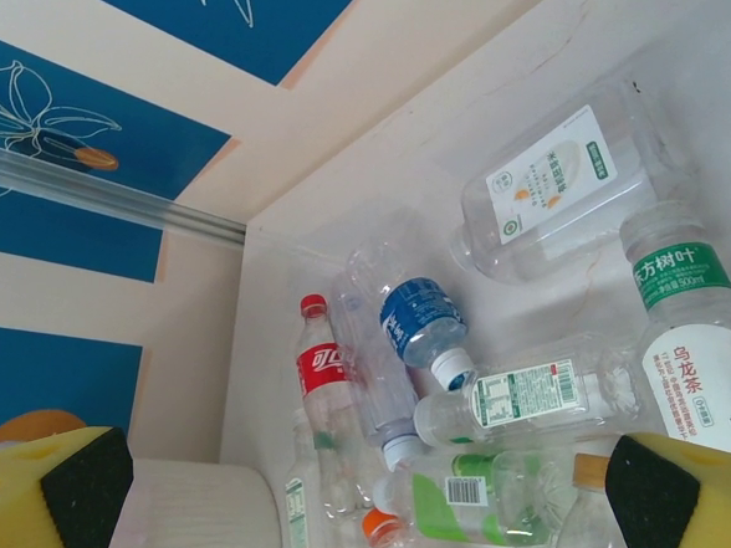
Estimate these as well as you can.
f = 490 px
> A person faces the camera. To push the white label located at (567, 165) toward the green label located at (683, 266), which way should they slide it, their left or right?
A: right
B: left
B: left
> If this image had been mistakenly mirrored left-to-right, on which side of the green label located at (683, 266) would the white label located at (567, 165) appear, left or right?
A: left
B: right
B: right
